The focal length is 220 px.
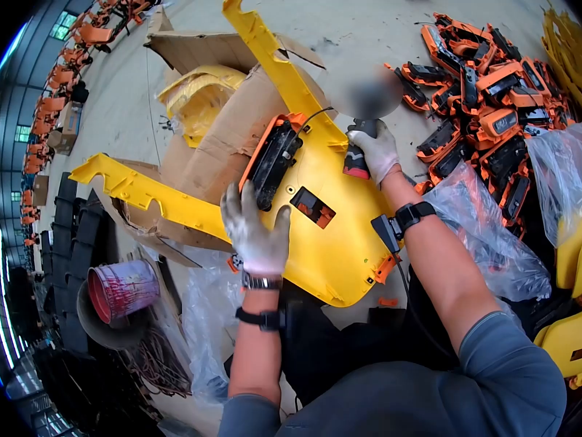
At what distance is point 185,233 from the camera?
47.3cm

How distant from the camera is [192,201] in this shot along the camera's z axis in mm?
431

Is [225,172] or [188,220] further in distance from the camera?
[225,172]

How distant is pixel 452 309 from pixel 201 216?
465 mm

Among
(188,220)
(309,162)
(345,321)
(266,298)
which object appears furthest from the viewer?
(345,321)

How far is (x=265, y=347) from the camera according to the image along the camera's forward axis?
324 millimetres

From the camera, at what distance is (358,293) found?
0.475m

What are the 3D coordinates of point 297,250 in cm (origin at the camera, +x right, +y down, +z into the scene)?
(1.4, 7.1, 49.6)

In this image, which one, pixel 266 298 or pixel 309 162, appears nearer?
pixel 266 298

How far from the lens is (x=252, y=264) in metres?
0.342

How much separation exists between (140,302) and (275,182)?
101.9cm

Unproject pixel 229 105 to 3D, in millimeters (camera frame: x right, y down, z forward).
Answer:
(-131, -237, 414)

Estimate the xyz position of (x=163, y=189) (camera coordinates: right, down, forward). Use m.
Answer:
(-0.252, -0.057, 0.385)

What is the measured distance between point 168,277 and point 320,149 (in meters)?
1.120

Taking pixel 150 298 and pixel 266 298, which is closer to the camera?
pixel 266 298

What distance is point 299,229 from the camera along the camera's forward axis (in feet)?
1.658

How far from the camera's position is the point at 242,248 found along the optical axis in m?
0.341

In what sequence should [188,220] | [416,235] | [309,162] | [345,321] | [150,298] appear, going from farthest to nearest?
[150,298], [345,321], [309,162], [188,220], [416,235]

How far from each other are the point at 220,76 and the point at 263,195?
1.771 ft

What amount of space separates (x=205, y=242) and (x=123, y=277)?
743 mm

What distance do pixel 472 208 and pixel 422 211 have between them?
497 mm

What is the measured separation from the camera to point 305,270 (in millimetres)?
478

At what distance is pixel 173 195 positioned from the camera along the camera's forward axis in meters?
0.403
